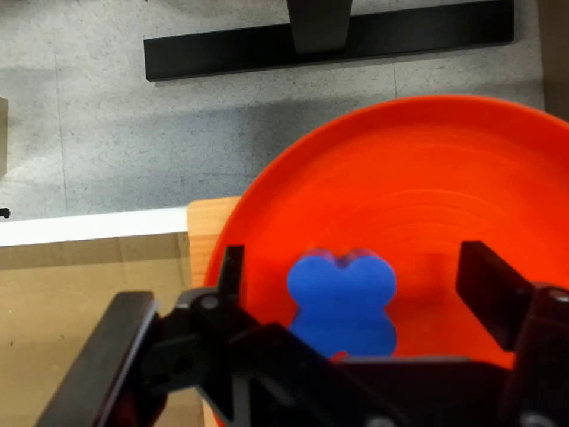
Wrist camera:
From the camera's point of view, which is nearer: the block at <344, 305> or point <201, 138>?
block at <344, 305>
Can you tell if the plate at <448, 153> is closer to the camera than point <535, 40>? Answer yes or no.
Yes.
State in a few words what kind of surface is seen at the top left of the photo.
A speckled grey floor
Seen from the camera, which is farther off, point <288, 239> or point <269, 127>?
point <269, 127>
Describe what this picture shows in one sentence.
A black gripper is positioned over a round red-orange plate with a blue, rounded-lobed object on it, with a grey floor and a black metal bar in the background.
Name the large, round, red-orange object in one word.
Plate
